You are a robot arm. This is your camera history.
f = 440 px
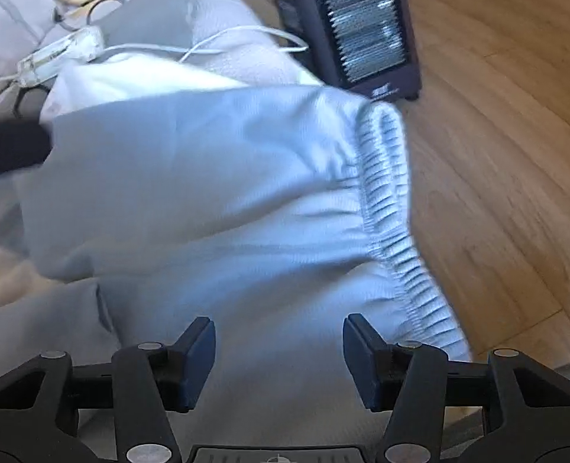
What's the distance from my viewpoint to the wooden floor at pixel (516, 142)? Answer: That's 85 cm.
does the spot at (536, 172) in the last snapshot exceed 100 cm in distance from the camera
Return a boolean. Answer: false
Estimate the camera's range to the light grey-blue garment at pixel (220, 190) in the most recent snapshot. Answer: Looks like 33 cm.
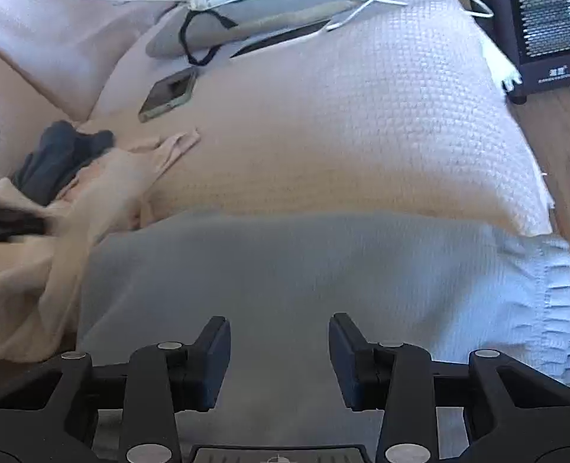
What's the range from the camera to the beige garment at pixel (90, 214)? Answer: About 37 cm.
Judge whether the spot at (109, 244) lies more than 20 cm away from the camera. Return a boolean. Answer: true
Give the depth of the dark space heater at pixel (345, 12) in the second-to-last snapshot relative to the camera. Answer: Maybe 84 cm.
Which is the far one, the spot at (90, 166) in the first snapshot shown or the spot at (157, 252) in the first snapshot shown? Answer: The spot at (90, 166) in the first snapshot shown sits farther back.
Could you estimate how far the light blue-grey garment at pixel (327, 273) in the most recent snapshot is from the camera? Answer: Roughly 26 cm.
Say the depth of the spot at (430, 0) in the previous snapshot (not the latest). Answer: About 148 cm from the camera.
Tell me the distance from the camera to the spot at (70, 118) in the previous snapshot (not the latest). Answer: The camera is 38 cm from the spot at (70, 118) in the previous snapshot (not the latest).
